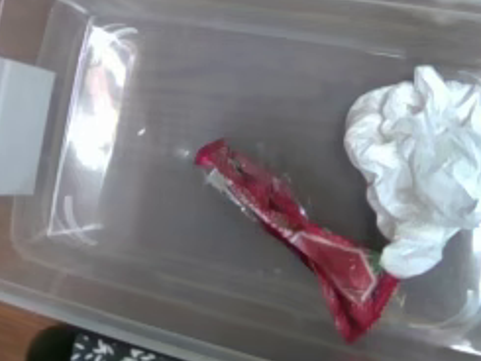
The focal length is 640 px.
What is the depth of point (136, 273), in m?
0.419
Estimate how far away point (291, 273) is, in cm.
38.8
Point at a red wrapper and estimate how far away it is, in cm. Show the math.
Location: (356, 287)
Opposite edges: (235, 151), (378, 317)
Apparent span = √((378 − 235)² + (317 − 151)²) = 219 px
Physical span ≈ 12.3 cm
Depth = focal length × physical span ÷ apparent span = 640 × 12.3 ÷ 219 = 35.9 cm
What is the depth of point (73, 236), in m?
0.434
